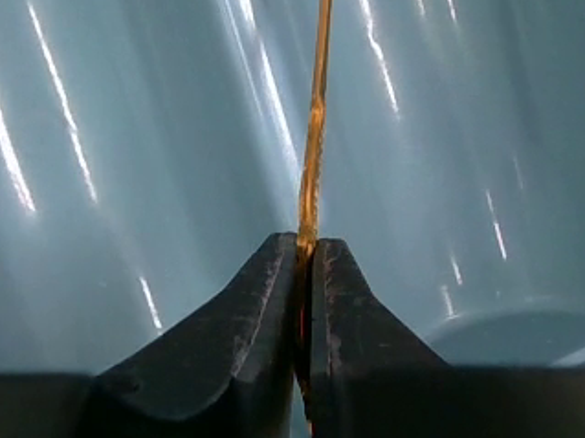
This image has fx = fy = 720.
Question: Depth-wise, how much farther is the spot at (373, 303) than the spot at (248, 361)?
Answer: The difference in camera distance, the spot at (373, 303) minus the spot at (248, 361), is 21 millimetres.

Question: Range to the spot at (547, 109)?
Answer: The spot at (547, 109) has a depth from the camera of 249 millimetres.

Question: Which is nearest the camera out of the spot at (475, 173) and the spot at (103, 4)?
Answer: Weighing the spot at (475, 173) against the spot at (103, 4) for camera distance, the nearer is the spot at (103, 4).

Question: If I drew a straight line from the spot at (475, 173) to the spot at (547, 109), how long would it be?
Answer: A straight line from the spot at (475, 173) to the spot at (547, 109) would be 37 millimetres long.

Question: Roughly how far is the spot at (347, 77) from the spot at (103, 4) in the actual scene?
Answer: Going straight from the spot at (347, 77) to the spot at (103, 4) covers 89 millimetres.

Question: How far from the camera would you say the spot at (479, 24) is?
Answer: Looking through the camera, the spot at (479, 24) is about 258 millimetres away.

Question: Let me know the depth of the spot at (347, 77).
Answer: The picture puts the spot at (347, 77) at a depth of 261 millimetres.

